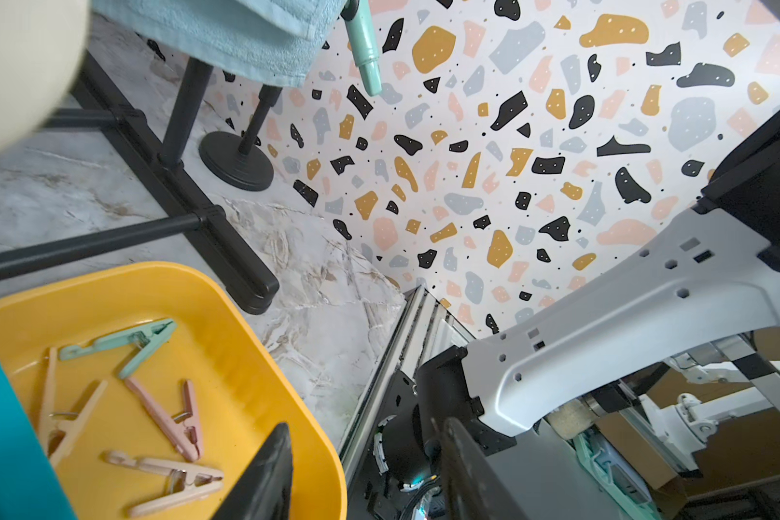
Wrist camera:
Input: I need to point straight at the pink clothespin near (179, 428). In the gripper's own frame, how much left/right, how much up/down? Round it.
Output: left: 14 centimetres, then down: 14 centimetres
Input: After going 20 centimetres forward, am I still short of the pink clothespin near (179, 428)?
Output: no
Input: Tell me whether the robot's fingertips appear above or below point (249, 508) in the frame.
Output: above
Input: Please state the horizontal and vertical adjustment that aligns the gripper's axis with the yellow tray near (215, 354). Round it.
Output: left: 14 centimetres, then down: 12 centimetres
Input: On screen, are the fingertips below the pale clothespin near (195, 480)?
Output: no
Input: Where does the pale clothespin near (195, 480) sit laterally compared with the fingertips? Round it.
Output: left: 13 centimetres
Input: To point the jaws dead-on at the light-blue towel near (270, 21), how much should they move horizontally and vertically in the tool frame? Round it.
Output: left: 6 centimetres, then up: 12 centimetres
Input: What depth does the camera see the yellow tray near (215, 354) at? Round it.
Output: about 29 centimetres
